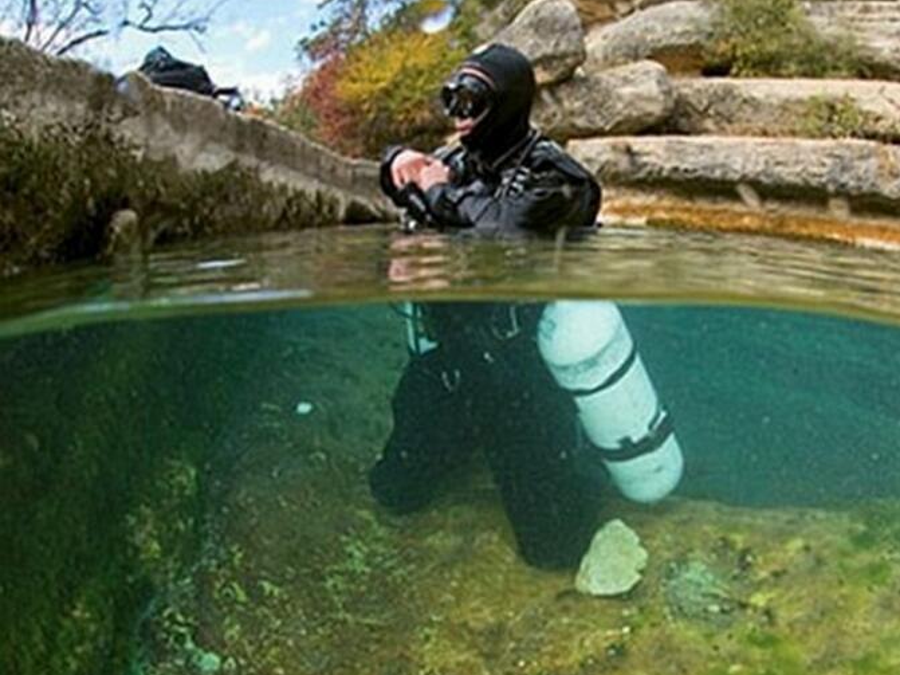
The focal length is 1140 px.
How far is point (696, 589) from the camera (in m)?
3.387
